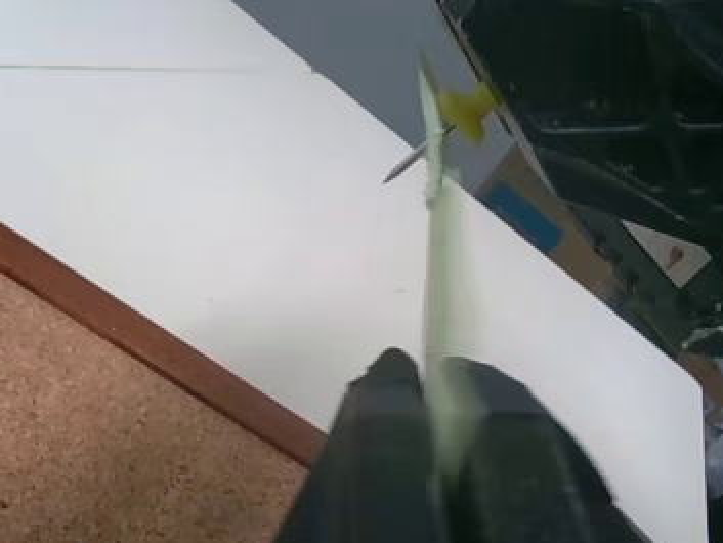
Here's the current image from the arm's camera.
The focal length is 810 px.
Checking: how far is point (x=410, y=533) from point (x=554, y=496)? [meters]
0.014 meters.

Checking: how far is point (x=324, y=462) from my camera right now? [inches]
2.9 inches.

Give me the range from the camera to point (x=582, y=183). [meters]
0.101 meters.

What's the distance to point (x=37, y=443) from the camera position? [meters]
0.191 meters.

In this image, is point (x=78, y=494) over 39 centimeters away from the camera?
No.

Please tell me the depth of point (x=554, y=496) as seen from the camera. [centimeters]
6.6 centimeters.

